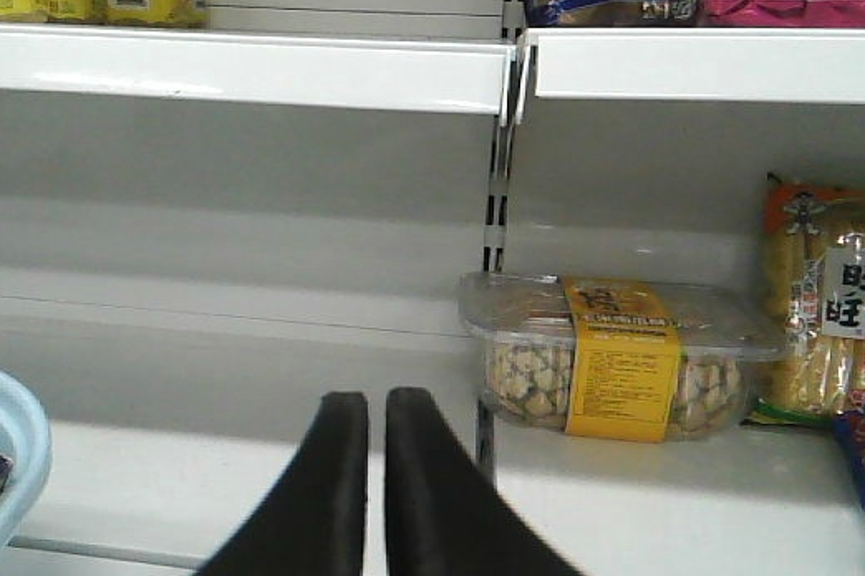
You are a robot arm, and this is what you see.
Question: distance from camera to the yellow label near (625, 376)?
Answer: 603 millimeters

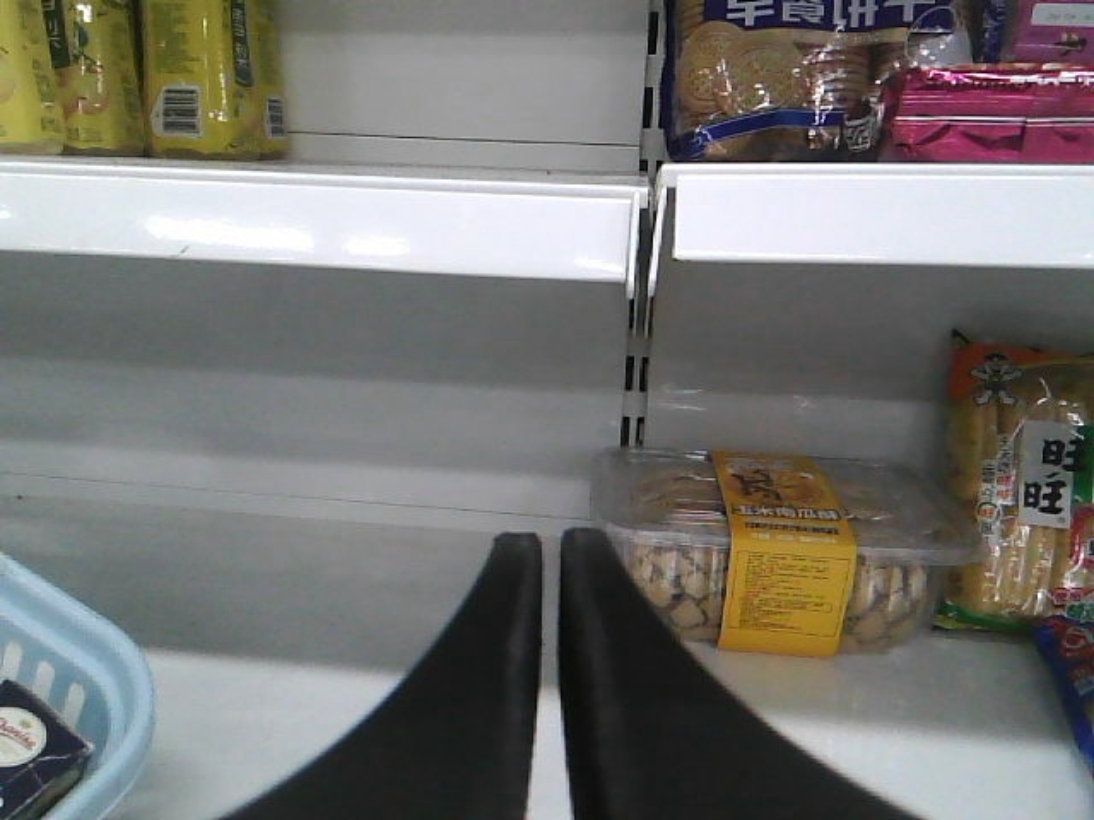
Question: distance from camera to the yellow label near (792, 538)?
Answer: 504 millimeters

